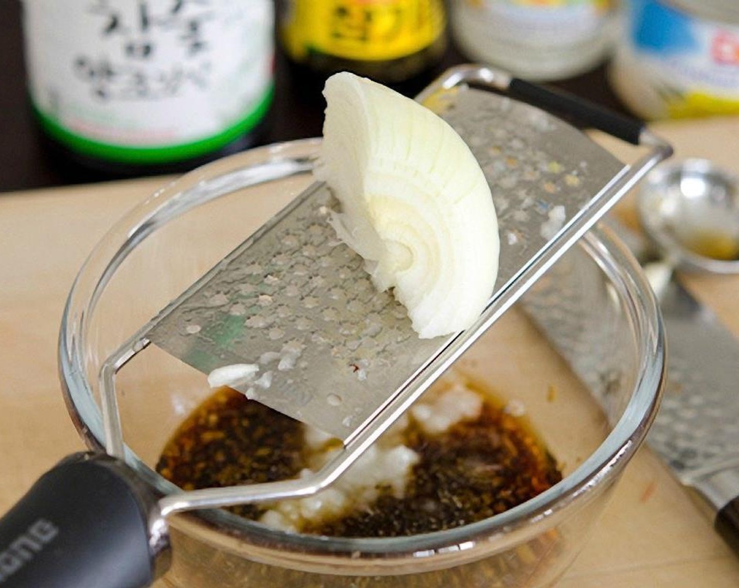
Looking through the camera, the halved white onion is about 20 in away.
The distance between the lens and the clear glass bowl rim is 19 in.
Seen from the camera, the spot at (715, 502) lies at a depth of 23 in.
